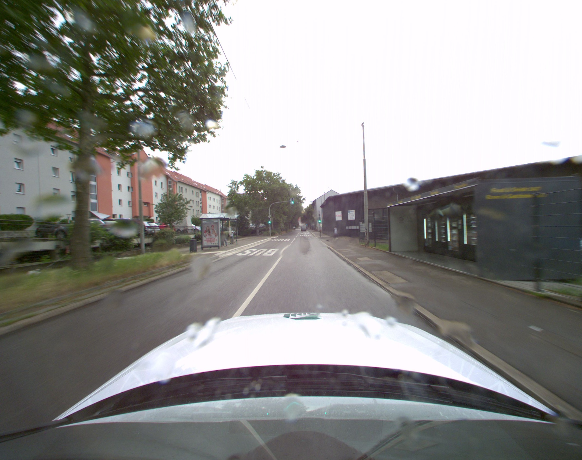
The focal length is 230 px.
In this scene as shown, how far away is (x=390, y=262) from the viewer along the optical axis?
8721 mm

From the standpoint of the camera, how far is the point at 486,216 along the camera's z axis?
18.1 ft

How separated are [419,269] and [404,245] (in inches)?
186

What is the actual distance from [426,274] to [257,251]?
10507 millimetres

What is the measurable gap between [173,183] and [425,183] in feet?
175

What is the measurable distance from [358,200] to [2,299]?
27933 millimetres

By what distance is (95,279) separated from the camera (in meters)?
5.84

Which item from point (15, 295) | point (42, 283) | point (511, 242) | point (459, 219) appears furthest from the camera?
point (459, 219)

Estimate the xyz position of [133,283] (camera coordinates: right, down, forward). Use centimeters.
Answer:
(-429, 144, 631)

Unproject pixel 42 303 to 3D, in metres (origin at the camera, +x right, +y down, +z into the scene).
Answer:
(-4.74, 1.38, 4.50)

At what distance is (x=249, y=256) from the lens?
498 inches

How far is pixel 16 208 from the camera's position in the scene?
84.5 feet

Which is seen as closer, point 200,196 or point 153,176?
point 153,176

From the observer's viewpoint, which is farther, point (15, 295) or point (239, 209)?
point (239, 209)

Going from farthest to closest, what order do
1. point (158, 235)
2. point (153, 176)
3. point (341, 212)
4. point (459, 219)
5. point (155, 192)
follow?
point (155, 192)
point (341, 212)
point (158, 235)
point (153, 176)
point (459, 219)

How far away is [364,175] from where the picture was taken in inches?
606

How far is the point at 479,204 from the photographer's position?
5.54 meters

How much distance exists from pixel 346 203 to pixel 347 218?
1833 millimetres

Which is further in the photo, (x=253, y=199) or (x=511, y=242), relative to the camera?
(x=253, y=199)

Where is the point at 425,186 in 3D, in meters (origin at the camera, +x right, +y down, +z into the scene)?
(13.64, -4.34, 22.25)

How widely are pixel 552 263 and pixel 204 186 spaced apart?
277ft

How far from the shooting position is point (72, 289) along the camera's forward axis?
5.25 metres

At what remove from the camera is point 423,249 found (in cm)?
1103
